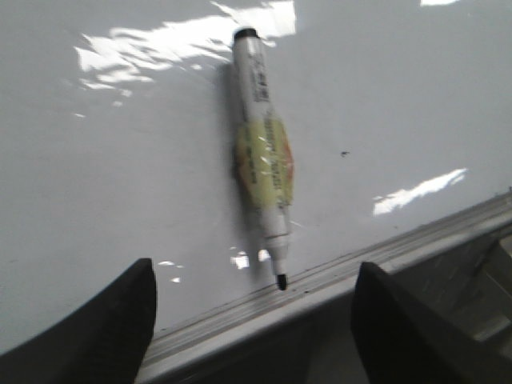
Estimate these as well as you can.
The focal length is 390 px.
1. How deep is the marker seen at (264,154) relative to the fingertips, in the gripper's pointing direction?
79 millimetres forward.
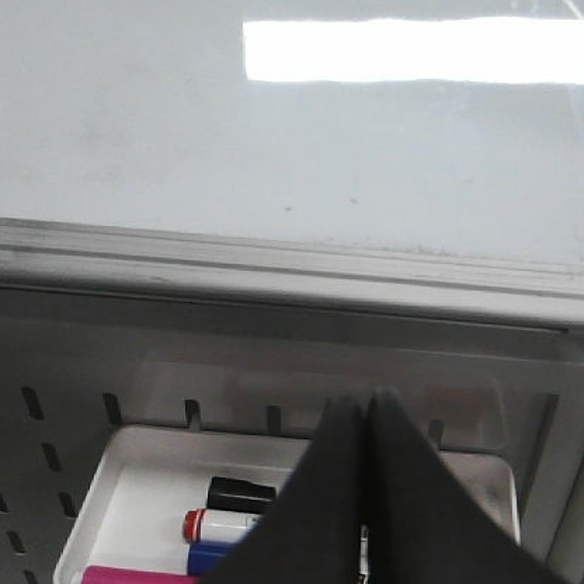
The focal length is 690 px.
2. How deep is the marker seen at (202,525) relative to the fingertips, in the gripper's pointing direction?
159 millimetres forward.
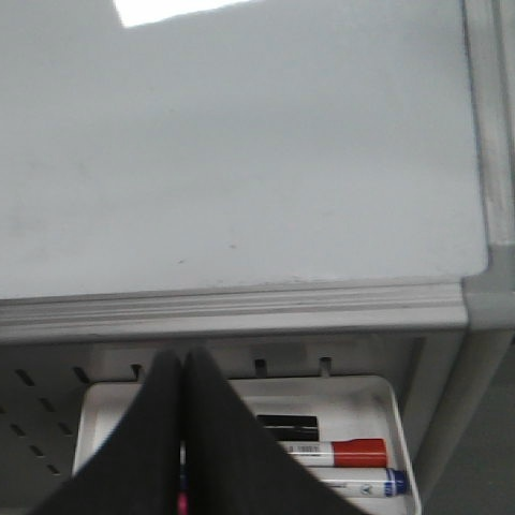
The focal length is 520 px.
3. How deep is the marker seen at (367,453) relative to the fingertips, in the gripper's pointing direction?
153 millimetres forward.
